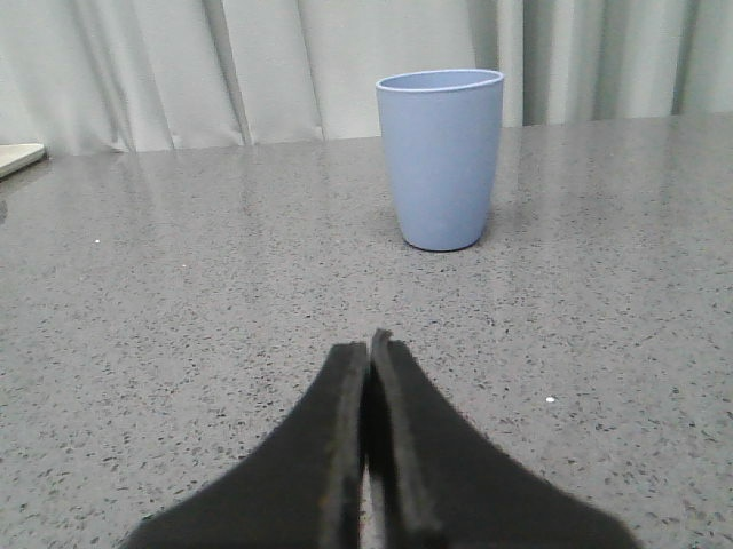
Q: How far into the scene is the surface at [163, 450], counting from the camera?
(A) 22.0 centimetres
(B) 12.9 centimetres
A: A
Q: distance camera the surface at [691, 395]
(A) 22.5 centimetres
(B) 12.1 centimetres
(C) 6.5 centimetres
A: A
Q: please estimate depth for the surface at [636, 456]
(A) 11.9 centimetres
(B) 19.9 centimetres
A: B
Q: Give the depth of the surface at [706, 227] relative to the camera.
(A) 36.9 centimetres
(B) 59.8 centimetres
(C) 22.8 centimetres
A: A
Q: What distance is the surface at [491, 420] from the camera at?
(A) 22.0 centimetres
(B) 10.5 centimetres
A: A
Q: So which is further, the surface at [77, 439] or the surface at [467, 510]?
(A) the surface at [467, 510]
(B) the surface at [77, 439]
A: B
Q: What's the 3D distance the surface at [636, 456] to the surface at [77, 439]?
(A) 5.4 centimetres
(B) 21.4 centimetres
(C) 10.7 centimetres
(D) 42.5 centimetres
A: B
